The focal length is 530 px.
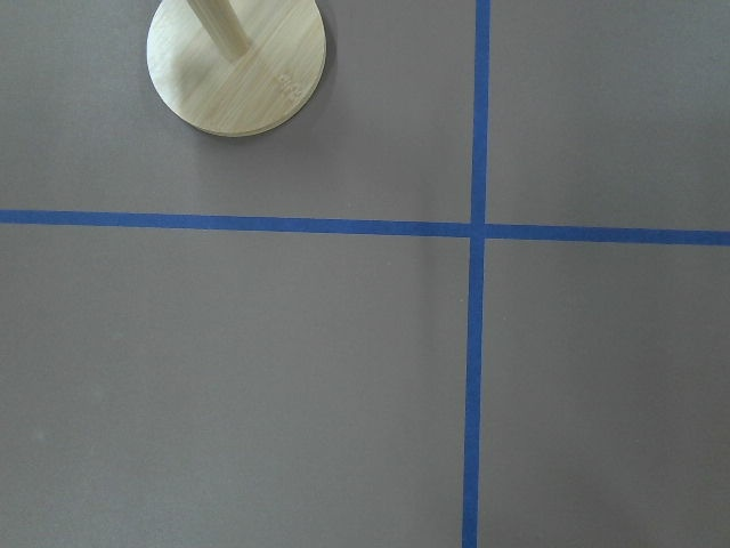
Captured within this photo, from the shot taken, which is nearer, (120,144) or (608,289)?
(608,289)

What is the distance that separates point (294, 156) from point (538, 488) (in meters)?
0.283

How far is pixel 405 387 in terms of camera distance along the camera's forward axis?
1.195 ft

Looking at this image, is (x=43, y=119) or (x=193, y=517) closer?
(x=193, y=517)

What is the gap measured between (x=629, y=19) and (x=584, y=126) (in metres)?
0.083

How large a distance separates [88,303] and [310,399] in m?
0.174

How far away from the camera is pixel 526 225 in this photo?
367mm

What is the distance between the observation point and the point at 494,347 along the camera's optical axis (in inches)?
14.29

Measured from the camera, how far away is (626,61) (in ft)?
1.213

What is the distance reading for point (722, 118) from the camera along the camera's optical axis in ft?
1.194

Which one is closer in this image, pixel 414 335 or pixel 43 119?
pixel 414 335

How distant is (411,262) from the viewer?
1.212 feet

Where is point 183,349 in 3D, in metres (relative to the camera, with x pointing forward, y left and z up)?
(0.375, 0.129, -0.051)

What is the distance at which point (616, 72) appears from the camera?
1.213 ft

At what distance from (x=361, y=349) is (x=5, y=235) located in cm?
27.4

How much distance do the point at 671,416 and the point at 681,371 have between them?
0.031m

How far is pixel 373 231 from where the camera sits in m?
0.372

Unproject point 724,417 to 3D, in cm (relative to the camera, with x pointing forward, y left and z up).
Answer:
(35.2, -23.9, -9.3)

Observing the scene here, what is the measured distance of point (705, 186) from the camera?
36.2 centimetres

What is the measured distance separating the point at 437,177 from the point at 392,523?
0.239 m

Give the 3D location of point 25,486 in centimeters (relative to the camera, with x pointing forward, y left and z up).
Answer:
(37.5, 24.1, -14.9)
